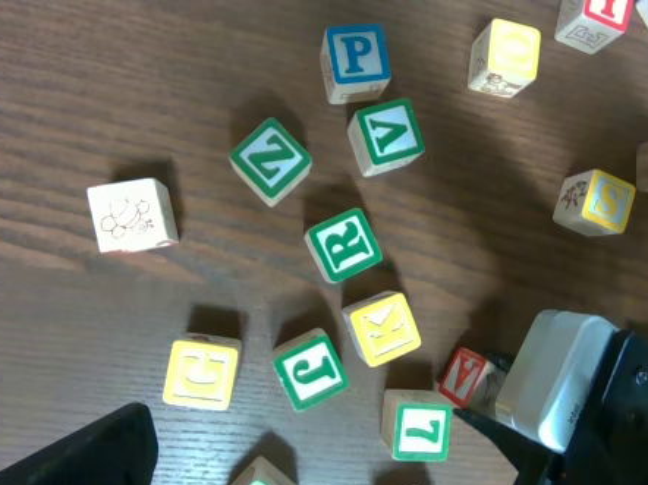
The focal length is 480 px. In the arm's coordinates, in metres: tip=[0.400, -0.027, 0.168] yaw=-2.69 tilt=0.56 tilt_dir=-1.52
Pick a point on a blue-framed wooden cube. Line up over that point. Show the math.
Blue-framed wooden cube: pixel (354, 53)
Spot straight below the gripper: (309, 346)
Offset right in the picture ≈ 0.019 m
Offset up in the picture ≈ 0.149 m
Picture right, in the arm's axes = (cos(yaw), sin(yaw)) = (cos(-2.69), sin(-2.69)) = (-0.900, -0.436)
Picture up, in the arm's axes = (-sin(yaw), cos(yaw)) = (0.436, -0.900)
Move = offset right * picture right + offset up * picture up = 0.019 * (-0.900, -0.436) + 0.149 * (0.436, -0.900) = (0.048, -0.142) m
Goal = tip + move = (0.400, -0.027) + (0.048, -0.142) = (0.448, -0.169) m
Length of the move = sqrt(0.048^2 + (-0.142)^2) = 0.150 m
Lined up before the move (within 0.02 m)? 0.150 >= 0.02, so no
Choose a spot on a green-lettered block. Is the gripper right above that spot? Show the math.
Green-lettered block: pixel (308, 367)
Spot straight below the gripper: (309, 346)
Offset right in the picture ≈ 0.000 m
Offset up in the picture ≈ -0.010 m
Picture right, in the arm's axes = (cos(yaw), sin(yaw)) = (cos(-2.69), sin(-2.69)) = (-0.900, -0.436)
Picture up, in the arm's axes = (-sin(yaw), cos(yaw)) = (0.436, -0.900)
Move = offset right * picture right + offset up * picture up = 0.000 * (-0.900, -0.436) + (-0.010) * (0.436, -0.900) = (-0.004, 0.009) m
Goal = tip + move = (0.400, -0.027) + (-0.004, 0.009) = (0.396, -0.018) m
Length of the move = sqrt((-0.004)^2 + 0.009^2) = 0.010 m
Lined up (within 0.02 m)? 0.010 < 0.02, so yes
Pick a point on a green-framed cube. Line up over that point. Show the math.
Green-framed cube: pixel (271, 161)
Spot straight below the gripper: (309, 346)
Offset right in the picture ≈ -0.020 m
Offset up in the picture ≈ 0.091 m
Picture right, in the arm's axes = (cos(yaw), sin(yaw)) = (cos(-2.69), sin(-2.69)) = (-0.900, -0.436)
Picture up, in the arm's axes = (-sin(yaw), cos(yaw)) = (0.436, -0.900)
Move = offset right * picture right + offset up * picture up = -0.020 * (-0.900, -0.436) + 0.091 * (0.436, -0.900) = (0.058, -0.073) m
Goal = tip + move = (0.400, -0.027) + (0.058, -0.073) = (0.458, -0.100) m
Length of the move = sqrt(0.058^2 + (-0.073)^2) = 0.093 m
Lined up before the move (within 0.02 m)? 0.093 >= 0.02, so no
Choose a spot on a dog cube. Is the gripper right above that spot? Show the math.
Dog cube: pixel (129, 204)
Spot straight below the gripper: (309, 346)
Offset right in the picture ≈ -0.084 m
Offset up in the picture ≈ 0.067 m
Picture right, in the arm's axes = (cos(yaw), sin(yaw)) = (cos(-2.69), sin(-2.69)) = (-0.900, -0.436)
Picture up, in the arm's axes = (-sin(yaw), cos(yaw)) = (0.436, -0.900)
Move = offset right * picture right + offset up * picture up = -0.084 * (-0.900, -0.436) + 0.067 * (0.436, -0.900) = (0.105, -0.024) m
Goal = tip + move = (0.400, -0.027) + (0.105, -0.024) = (0.505, -0.051) m
Length of the move = sqrt(0.105^2 + (-0.024)^2) = 0.108 m
Lined up (within 0.02 m)? 0.108 >= 0.02, so no
